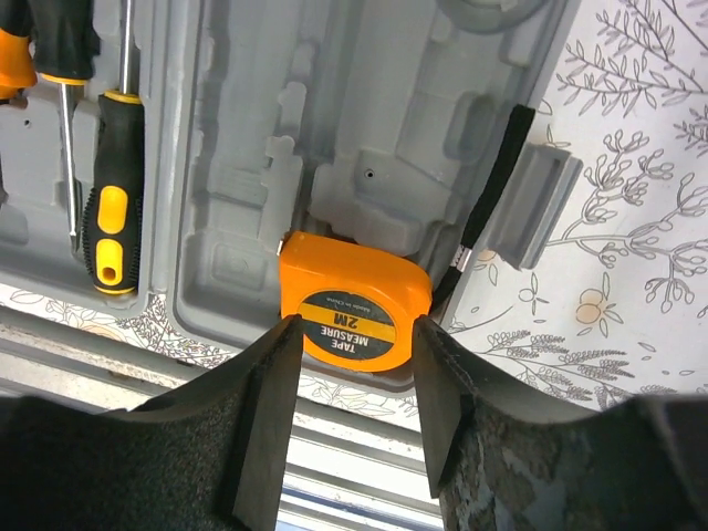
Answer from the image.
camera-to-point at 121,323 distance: 9.0 inches
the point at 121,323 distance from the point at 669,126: 10.5 inches
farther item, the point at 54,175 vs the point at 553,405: the point at 54,175
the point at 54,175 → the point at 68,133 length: 0.8 inches
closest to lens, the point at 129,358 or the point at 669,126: the point at 669,126
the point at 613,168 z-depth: 6.7 inches
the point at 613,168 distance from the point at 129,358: 10.0 inches
